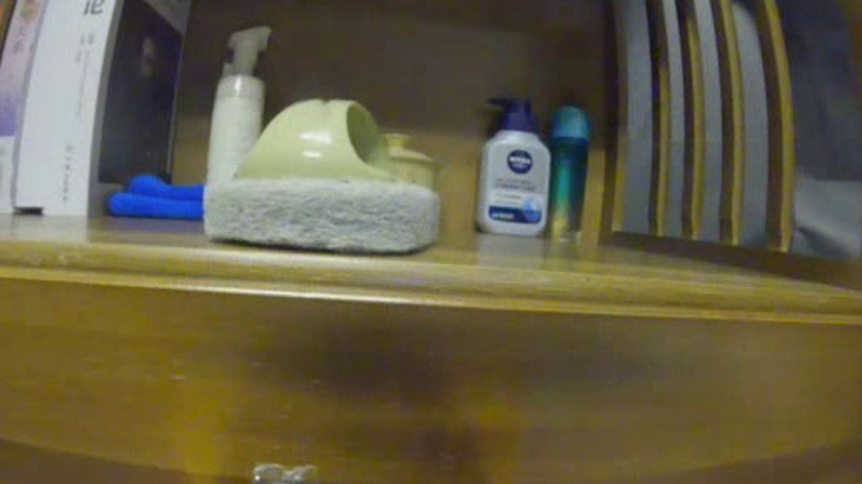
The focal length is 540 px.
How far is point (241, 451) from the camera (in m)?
0.14
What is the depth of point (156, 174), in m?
0.43
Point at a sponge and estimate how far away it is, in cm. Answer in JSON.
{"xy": [289, 212], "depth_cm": 15.3}
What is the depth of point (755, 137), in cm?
27.1
